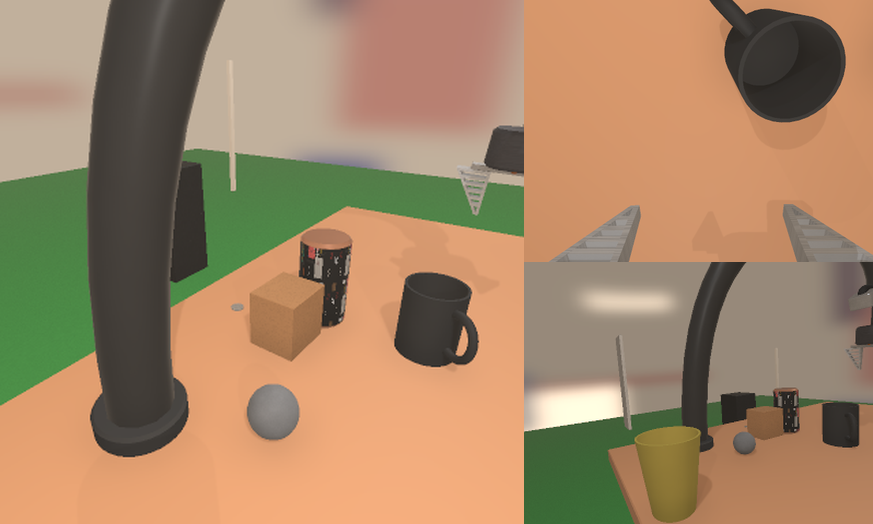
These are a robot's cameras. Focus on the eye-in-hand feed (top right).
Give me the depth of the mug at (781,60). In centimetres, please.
~27.6 centimetres.

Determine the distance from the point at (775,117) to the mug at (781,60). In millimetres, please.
~89 millimetres.

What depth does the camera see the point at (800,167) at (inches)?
~13.0 inches.

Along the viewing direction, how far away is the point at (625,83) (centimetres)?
~28.5 centimetres.

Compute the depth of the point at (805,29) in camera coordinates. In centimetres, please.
~23.2 centimetres.

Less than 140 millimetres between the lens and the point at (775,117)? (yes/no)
No.

